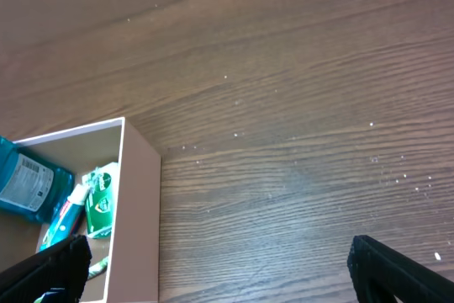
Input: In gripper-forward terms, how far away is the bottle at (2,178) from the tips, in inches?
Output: Around 7.5 in forward.
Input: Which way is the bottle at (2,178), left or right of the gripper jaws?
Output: Left, no doubt.
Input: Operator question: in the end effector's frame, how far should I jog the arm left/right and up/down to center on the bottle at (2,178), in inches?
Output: Go 9.6 in left and 3.3 in down.
